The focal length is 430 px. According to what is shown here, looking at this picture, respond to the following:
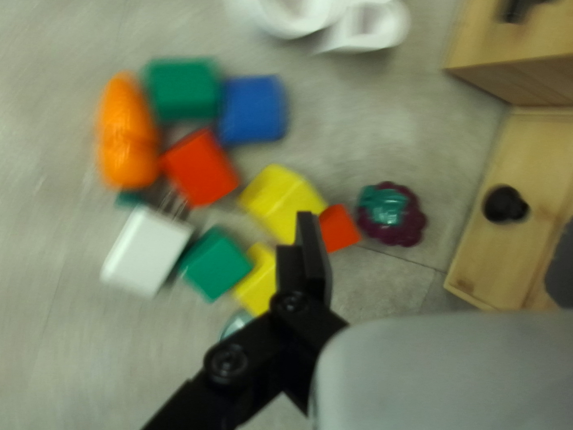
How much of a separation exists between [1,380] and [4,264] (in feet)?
0.278

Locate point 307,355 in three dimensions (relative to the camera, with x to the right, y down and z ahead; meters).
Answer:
(0.005, 0.031, 0.096)

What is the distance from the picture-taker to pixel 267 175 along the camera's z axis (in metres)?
0.306

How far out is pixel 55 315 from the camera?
28.0cm

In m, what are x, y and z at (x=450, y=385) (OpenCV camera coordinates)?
(0.026, 0.027, 0.070)

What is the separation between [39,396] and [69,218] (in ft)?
0.435

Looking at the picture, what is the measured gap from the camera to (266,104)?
10.70 inches

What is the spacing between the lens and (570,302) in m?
0.145

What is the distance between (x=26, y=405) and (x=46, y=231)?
0.129 metres

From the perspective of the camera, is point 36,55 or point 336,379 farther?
point 36,55

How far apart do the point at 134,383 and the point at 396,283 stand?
9.27 inches

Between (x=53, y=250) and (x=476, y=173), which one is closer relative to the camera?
(x=53, y=250)

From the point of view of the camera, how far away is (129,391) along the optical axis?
12.39 inches

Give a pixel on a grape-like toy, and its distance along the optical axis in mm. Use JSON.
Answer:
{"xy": [392, 213], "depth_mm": 315}

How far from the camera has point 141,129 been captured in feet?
0.807

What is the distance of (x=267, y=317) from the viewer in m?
0.107

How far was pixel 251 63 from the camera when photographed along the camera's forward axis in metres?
0.293
